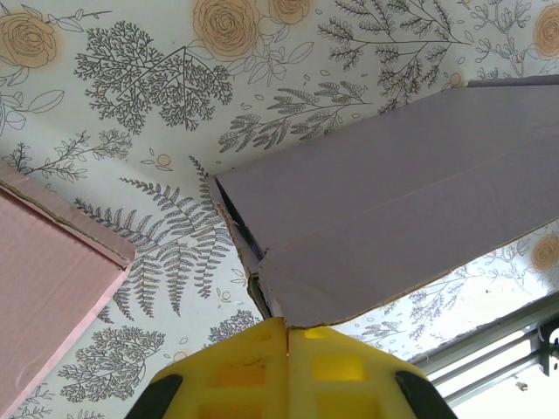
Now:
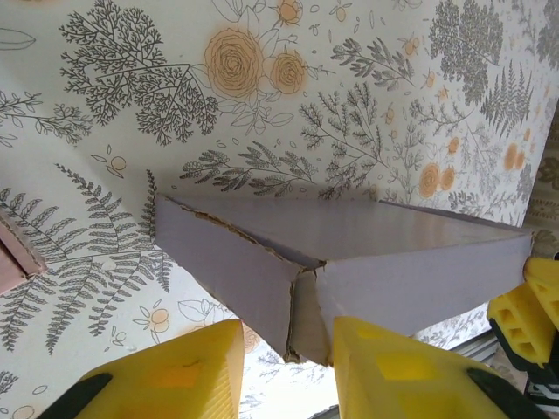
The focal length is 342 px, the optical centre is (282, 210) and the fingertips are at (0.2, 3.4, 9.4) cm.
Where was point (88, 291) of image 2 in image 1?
[185, 266]
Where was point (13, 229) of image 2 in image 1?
[99, 238]
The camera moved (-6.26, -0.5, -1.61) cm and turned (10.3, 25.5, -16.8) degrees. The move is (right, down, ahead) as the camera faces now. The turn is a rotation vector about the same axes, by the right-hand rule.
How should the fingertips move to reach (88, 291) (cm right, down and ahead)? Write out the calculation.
Match in image 1: (185, 266)
Lens distortion: small
With the camera's turn undone = (185, 266) rotated by (-10.3, -25.5, 16.8) degrees = (-57, 289)
Disparity in x = -57 - 88 = -145 px
Pixels from centre = -57 - 282 = -339 px
Depth = (focal length * move right - pixels from centre * move ahead) / disparity = (342 * (-6.26) - (-339) * (-1.61)) / (-145) = (-2140.92 - 545.79) / (-145) = -2686.71 / (-145) = 18.5 cm
Right of the camera ~ -10.6 cm
Down from the camera ~ 4.5 cm
From the fingertips = (right, down, depth) - fingertips = (-10.6, 4.5, 18.5) - (0.2, 3.4, 9.4) = (-10.8, 1.1, 9.1) cm
Between the fingers? no
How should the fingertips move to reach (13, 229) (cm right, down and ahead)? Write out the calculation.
Match in image 1: (99, 238)
Lens distortion: small
With the camera's turn undone = (99, 238) rotated by (-10.3, -25.5, 16.8) degrees = (-202, 218)
Disparity in x = -202 - 13 = -215 px
Pixels from centre = -202 - 282 = -484 px
Depth = (focal length * move right - pixels from centre * move ahead) / disparity = (342 * (-6.26) - (-484) * (-1.61)) / (-215) = (-2140.92 - 779.24) / (-215) = -2920.16 / (-215) = 13.6 cm
Right of the camera ~ -10.9 cm
Down from the camera ~ 0.8 cm
From the fingertips = (right, down, depth) - fingertips = (-10.9, 0.8, 13.6) - (0.2, 3.4, 9.4) = (-11.1, -2.6, 4.2) cm
Between the fingers? no
